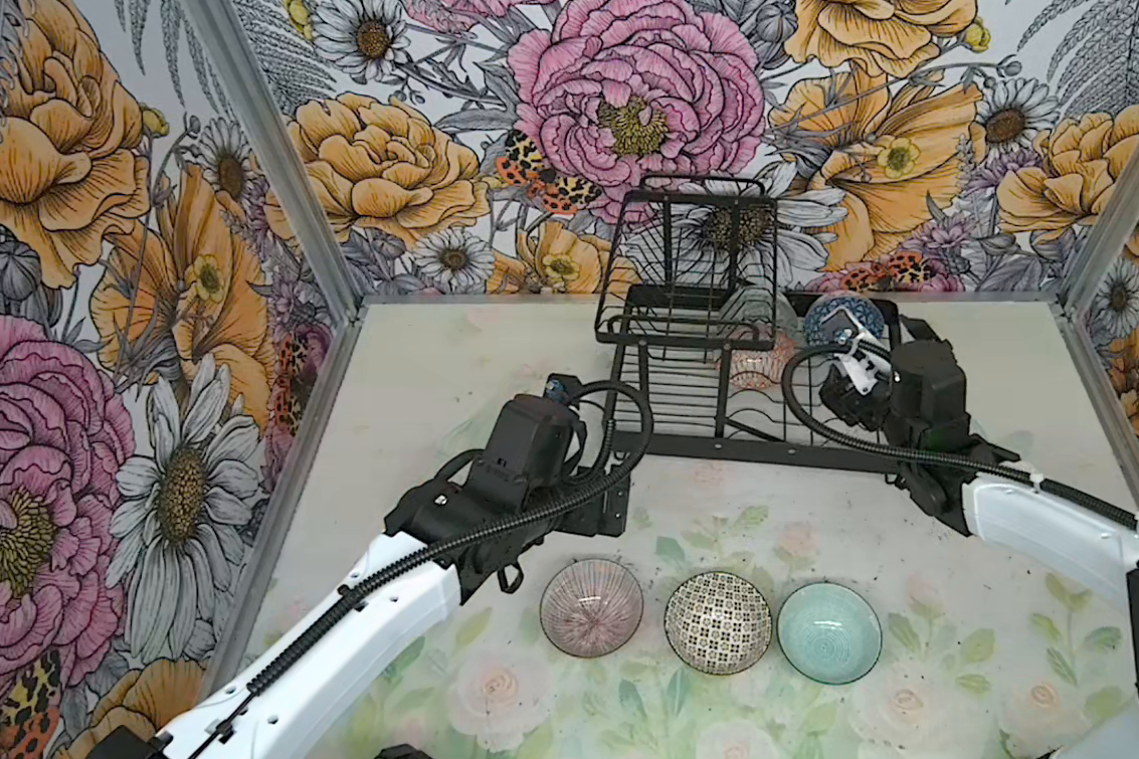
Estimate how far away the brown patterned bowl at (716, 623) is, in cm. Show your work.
Endpoints: (662, 623), (771, 623)
True size ≈ 12.2 cm
Size in pixels = 771 − 662 = 109 px
Focal length ≈ 760 px
Distance from the camera = focal length × true size / size in pixels = 760 × 12.2 / 109 = 85.1 cm
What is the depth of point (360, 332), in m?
1.202
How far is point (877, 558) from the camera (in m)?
0.955
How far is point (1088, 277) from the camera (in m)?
1.227
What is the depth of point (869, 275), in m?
1.255
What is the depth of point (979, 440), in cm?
72.0
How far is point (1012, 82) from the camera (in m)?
1.002
